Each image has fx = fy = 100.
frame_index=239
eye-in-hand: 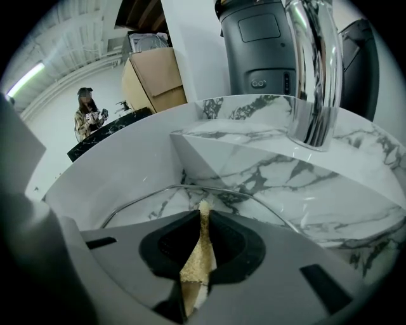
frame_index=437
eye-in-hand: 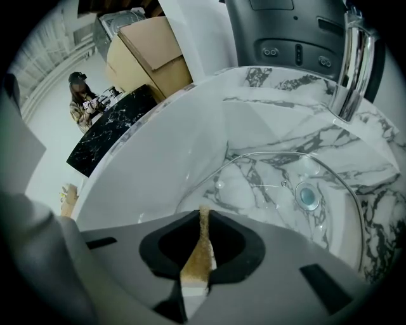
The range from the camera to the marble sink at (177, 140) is 9.6 centimeters.
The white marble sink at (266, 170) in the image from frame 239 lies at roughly 8.1 centimeters from the camera.
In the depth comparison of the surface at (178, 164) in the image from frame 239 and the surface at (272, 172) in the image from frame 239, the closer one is the surface at (272, 172) in the image from frame 239.
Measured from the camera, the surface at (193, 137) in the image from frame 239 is 12.7 centimeters away.
